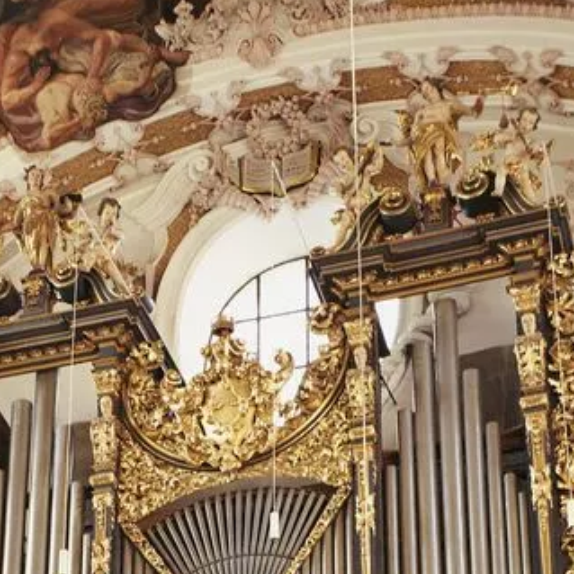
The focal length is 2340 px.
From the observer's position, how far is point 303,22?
717 inches

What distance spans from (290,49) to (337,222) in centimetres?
357

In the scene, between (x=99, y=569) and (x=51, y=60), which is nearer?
(x=99, y=569)

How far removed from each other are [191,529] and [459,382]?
5.99ft

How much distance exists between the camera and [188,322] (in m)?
18.0

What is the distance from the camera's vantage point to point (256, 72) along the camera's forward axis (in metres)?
18.3

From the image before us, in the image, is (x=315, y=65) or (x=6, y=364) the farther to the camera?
(x=315, y=65)

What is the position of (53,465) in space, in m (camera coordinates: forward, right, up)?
(14.66, -1.47, -1.12)

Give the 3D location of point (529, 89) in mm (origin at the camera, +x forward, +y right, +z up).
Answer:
(17804, 1834, 1498)

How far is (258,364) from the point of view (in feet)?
47.3

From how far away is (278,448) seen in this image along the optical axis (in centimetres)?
1407

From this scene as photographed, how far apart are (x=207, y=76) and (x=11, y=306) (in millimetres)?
3585

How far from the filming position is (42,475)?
14.6 metres

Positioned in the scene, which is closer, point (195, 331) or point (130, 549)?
point (130, 549)

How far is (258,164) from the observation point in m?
18.3

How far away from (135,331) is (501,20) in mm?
4492

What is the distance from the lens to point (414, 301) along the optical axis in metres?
16.5

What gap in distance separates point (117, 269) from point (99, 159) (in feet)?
10.2

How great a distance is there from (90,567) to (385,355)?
2.28 m

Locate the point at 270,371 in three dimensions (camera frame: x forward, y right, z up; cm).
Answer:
(1544, -11, -56)

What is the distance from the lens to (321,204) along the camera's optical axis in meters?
18.2
